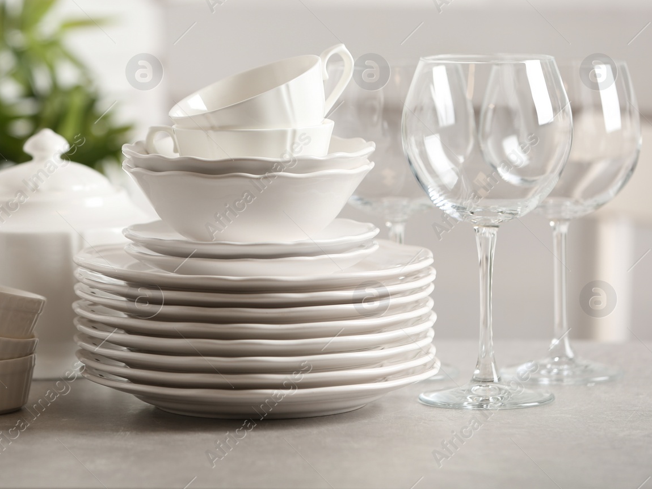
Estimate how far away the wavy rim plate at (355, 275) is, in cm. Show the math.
Endpoints: (77, 266), (433, 264)
True span: about 22.0 cm
Span in the image = sqrt((433 - 77)^2 + (266 - 264)^2) = 356 px
Focal length: about 2450 px
Depth = focal length * true span / span in the image = 2450 * 22.0 / 356 = 151.4 cm
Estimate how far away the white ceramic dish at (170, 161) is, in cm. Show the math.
Endpoints: (125, 158), (374, 150)
True span: about 15.4 cm
Span in the image = sqrt((374 - 125)^2 + (158 - 150)^2) = 249 px
Depth = focal length * true span / span in the image = 2450 * 15.4 / 249 = 151.5 cm
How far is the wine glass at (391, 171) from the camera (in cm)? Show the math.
Endpoints: (374, 54), (395, 242)
True span: about 12.8 cm
Span in the image = sqrt((395 - 374)^2 + (242 - 54)^2) = 189 px
Depth = focal length * true span / span in the image = 2450 * 12.8 / 189 = 165.9 cm
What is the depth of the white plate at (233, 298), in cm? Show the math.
Endpoints: (81, 282), (430, 282)
True span: about 21.6 cm
Span in the image = 430 - 81 = 349 px
Depth = focal length * true span / span in the image = 2450 * 21.6 / 349 = 151.6 cm
